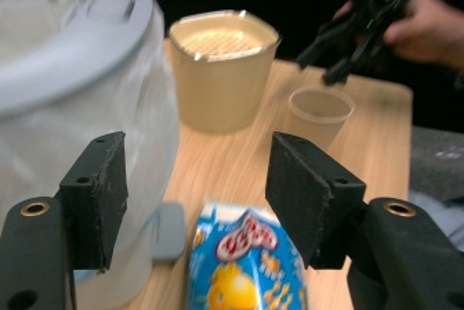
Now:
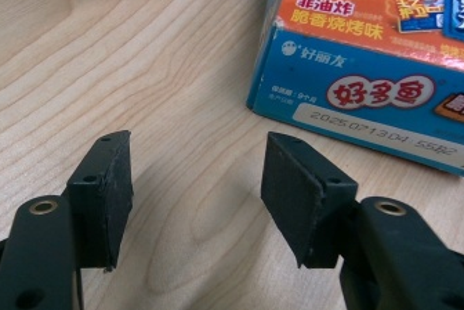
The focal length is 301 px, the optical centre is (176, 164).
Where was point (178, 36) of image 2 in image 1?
out of view
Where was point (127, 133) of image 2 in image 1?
on the gripper
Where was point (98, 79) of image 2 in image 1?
out of view
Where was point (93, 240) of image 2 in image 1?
on the gripper
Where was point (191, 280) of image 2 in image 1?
out of view
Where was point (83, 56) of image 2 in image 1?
out of view
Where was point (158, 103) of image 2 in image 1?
out of view
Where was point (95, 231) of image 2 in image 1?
on the gripper
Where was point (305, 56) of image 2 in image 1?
out of view
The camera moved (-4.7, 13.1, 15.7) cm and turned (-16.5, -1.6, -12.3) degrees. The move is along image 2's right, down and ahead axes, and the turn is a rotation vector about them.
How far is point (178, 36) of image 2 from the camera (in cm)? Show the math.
In image 1: out of view, so can't triangulate
Depth ≈ 14.8 cm
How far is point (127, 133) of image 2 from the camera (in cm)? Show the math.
In image 1: it moves with the camera, so can't triangulate
Depth ≈ 9.5 cm
